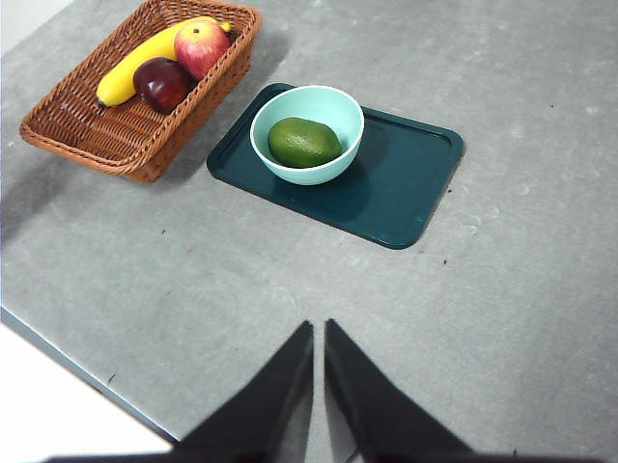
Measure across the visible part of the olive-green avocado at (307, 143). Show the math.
Real size ~ 7.5 cm
Opposite edges: (268, 143), (339, 143)
Size in pixels = 339 - 268 = 71 px
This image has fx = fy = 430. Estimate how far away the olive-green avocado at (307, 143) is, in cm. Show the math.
Depth = focal length * real size / size in pixels = 430 * 7.5 / 71 = 45.4 cm
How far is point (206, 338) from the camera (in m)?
0.41
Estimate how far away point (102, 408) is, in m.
0.39
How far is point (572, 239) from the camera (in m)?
0.41
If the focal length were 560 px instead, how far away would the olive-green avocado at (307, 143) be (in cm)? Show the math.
Depth = focal length * real size / size in pixels = 560 * 7.5 / 71 = 59.2 cm
